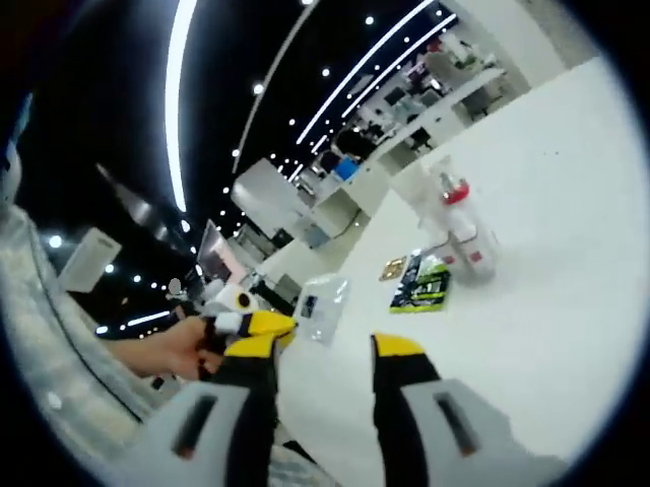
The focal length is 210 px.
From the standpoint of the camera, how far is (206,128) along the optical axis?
2600 mm

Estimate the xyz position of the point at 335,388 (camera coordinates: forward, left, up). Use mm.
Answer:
(299, -17, -249)

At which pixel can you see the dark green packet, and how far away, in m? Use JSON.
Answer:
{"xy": [425, 284], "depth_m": 0.336}

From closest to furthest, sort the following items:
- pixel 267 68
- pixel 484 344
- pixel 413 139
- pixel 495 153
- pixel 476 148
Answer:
pixel 484 344
pixel 495 153
pixel 476 148
pixel 267 68
pixel 413 139

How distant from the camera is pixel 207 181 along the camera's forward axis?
385.9cm

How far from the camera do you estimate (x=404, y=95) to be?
4198 mm

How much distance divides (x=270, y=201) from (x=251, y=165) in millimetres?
1170

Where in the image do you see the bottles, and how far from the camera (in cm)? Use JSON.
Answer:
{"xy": [465, 231], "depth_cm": 21.5}

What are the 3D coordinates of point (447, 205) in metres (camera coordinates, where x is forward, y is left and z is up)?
(0.238, -0.156, 0.046)

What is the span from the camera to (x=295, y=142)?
16.891 feet

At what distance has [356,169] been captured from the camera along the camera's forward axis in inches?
118.01

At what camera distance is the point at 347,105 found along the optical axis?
511.7 cm

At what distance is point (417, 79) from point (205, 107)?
4.02m

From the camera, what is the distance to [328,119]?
5178mm

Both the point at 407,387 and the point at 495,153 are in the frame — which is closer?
the point at 407,387

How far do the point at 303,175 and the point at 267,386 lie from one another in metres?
5.41

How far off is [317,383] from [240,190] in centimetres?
491.7

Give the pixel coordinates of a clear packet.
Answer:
(323,304)

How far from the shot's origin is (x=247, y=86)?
2454 millimetres

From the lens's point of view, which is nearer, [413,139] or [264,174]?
[413,139]
